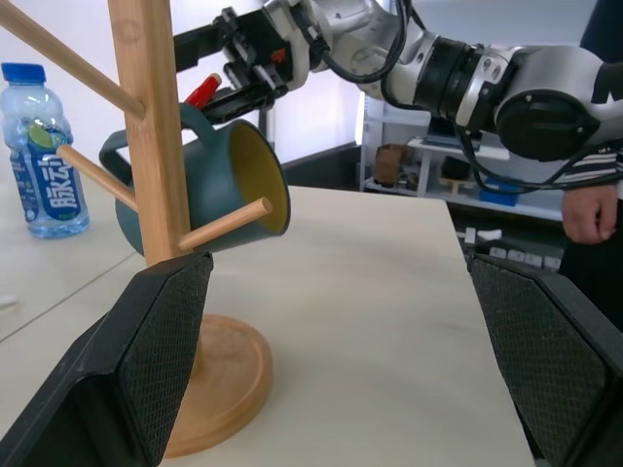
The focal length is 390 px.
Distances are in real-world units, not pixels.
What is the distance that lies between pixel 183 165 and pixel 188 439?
0.519 feet

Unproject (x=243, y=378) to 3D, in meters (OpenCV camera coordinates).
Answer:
(-0.046, 0.099, 0.261)

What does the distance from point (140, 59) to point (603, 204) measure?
1.601 feet

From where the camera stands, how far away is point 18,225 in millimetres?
531

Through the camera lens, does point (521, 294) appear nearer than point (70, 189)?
Yes

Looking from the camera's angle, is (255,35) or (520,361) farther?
(255,35)

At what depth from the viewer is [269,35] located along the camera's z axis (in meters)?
0.29

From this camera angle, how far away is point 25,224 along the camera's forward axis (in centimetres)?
53.6

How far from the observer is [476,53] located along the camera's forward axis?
0.31m

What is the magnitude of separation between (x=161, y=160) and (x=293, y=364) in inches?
6.95

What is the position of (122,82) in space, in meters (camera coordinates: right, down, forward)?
(-0.092, -0.074, 0.186)

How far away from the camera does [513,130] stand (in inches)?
11.96

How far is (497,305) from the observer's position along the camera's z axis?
3.42 inches

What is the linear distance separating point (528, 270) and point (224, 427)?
212mm

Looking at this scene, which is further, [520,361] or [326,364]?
[326,364]

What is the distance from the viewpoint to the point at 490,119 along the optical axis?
322 millimetres

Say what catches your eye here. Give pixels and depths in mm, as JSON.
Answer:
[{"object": "mug", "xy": [230, 184], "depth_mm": 222}]

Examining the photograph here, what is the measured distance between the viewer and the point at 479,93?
310 mm
